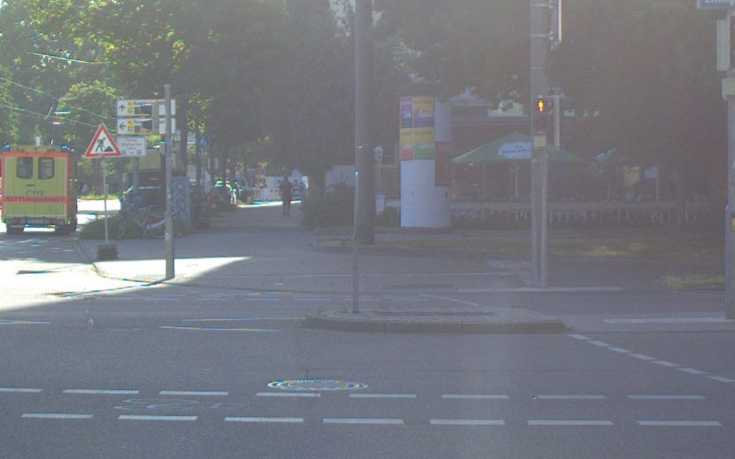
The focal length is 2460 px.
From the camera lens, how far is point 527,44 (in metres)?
45.4

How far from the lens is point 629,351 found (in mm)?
22379

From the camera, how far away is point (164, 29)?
76873mm

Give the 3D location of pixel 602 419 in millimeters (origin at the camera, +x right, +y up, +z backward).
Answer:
(1599, -1287, -16751)

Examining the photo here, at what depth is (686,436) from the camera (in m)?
15.9

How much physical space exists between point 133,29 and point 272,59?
4.57 m

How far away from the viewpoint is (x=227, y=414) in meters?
16.9

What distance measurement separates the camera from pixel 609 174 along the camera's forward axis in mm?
77675

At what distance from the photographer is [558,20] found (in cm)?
4067

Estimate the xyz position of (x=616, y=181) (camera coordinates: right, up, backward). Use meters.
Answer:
(7.85, 1.51, -77.58)

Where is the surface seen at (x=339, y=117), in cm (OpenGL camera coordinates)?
(-84, 327, -7233)

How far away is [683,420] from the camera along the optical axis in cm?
1674

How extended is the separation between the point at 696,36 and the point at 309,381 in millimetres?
26163

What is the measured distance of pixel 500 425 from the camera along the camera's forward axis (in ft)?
53.8
